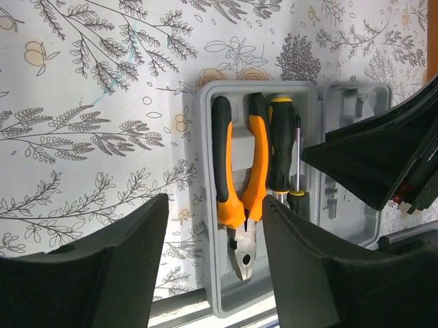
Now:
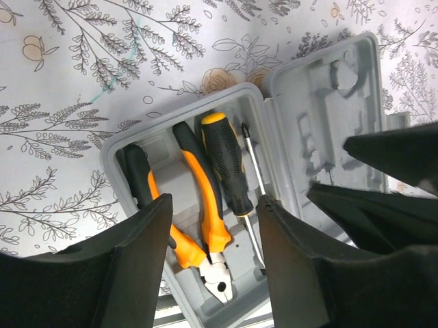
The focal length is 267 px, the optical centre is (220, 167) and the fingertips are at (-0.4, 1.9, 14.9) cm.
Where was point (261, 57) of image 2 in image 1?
[249, 57]
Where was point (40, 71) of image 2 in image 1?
[42, 75]
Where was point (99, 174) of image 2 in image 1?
[103, 176]
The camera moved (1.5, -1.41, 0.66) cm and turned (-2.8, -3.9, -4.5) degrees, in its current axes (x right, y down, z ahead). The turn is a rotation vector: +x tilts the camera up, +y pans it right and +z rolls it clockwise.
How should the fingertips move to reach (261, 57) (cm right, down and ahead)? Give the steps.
Match in image 1: (249, 57)
Lens distortion: small
With the camera's turn undone = (249, 57) rotated by (2.8, 3.9, 4.5) degrees = (278, 44)
Parallax in x = 278 - 261 = 17 px
Pixels from centre = 278 - 220 = 58 px
Depth = (focal length × move right - pixels from centre × move ahead) / parallax = (267 × 1.5 - 58 × 0.66) / 17 = (400.5 - 38.28) / 17 = 362.22 / 17 = 21.3 cm
Right of the camera = (x - centre x) × depth / focal length = (261 - 220) × 21.3 / 267 = 3.3 cm
Down from the camera = (y - centre y) × depth / focal length = (57 - 167) × 21.3 / 267 = -8.8 cm
Offset = (right, down, depth) - fingertips = (3.3, -8.8, 21.3) - (-0.4, 1.9, 14.9) = (3.7, -10.7, 6.4) cm
Between the fingers? no
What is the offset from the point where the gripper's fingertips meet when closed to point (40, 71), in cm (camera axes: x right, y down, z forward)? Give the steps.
Match in image 1: (42, 75)
Lens distortion: small
With the camera's turn undone = (42, 75) rotated by (2.8, 3.9, 4.5) degrees = (72, 51)
Parallax in x = 72 - 40 = 32 px
Pixels from centre = 72 - 220 = -148 px
Depth = (focal length × move right - pixels from centre × move ahead) / parallax = (267 × 1.5 - (-148) × 0.66) / 32 = (400.5 - (-97.68)) / 32 = 498.18 / 32 = 15.6 cm
Right of the camera ≈ -10.7 cm
Down from the camera ≈ -5.7 cm
Offset = (right, down, depth) - fingertips = (-10.7, -5.7, 15.6) - (-0.4, 1.9, 14.9) = (-10.3, -7.6, 0.7) cm
Between the fingers? no
